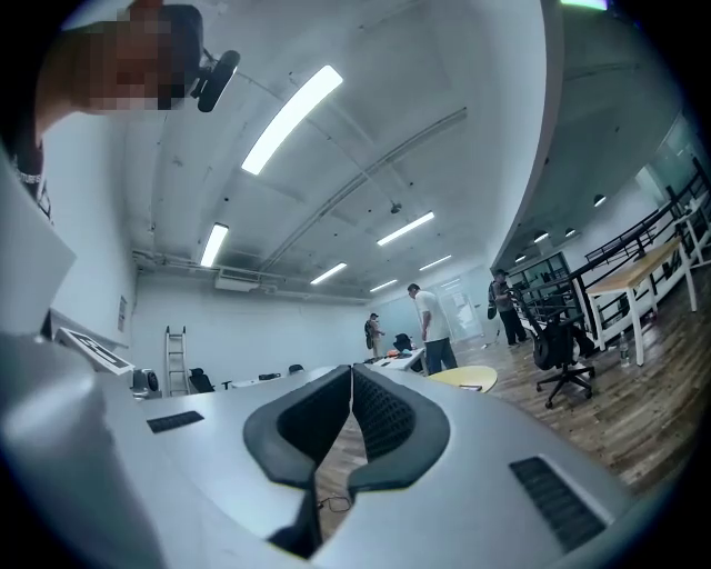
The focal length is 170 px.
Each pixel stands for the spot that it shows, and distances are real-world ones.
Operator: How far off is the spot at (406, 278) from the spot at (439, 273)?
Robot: 144.3 cm
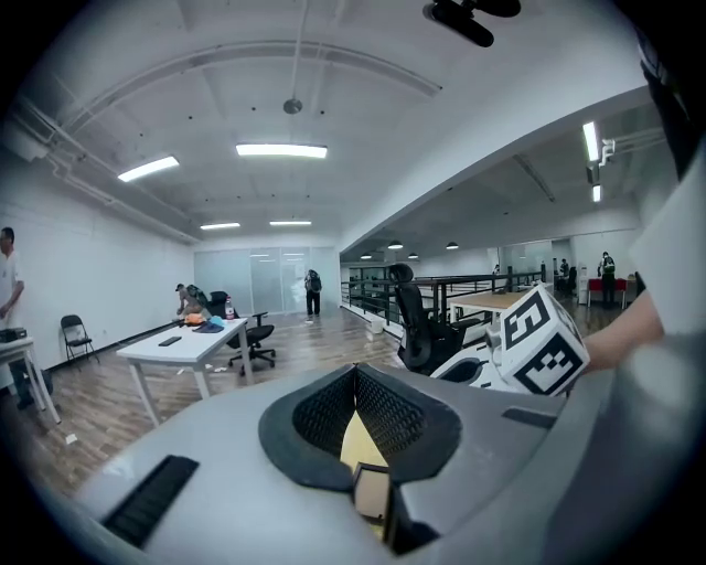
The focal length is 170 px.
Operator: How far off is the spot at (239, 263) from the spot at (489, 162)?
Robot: 674.2 cm
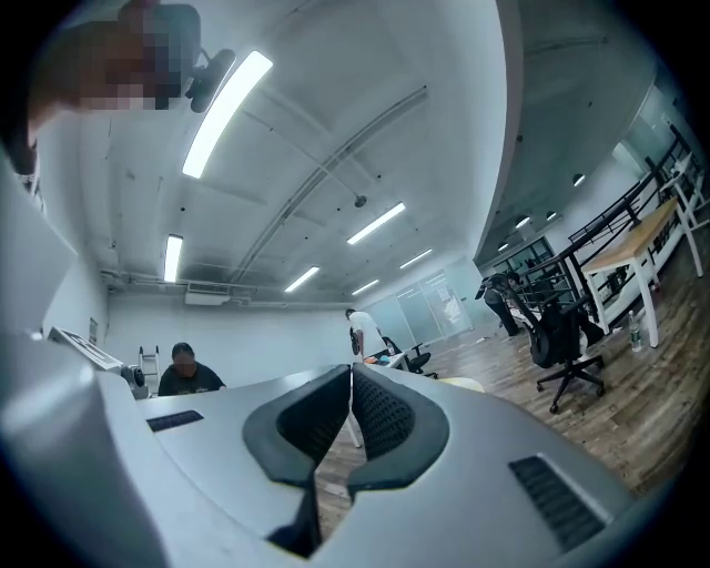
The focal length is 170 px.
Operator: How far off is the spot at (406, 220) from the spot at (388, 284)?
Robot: 292.9 cm
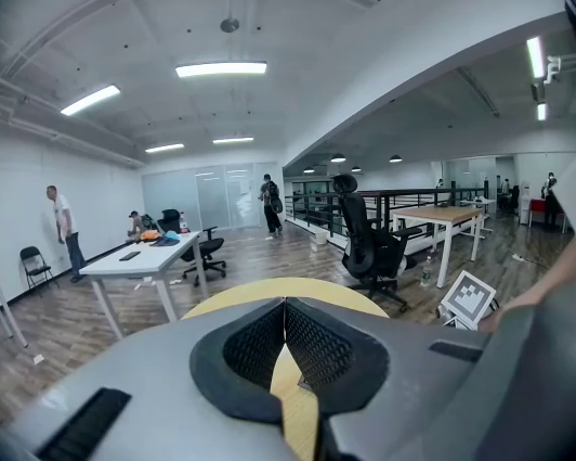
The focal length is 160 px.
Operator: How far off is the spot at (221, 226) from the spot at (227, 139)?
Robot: 309.7 cm
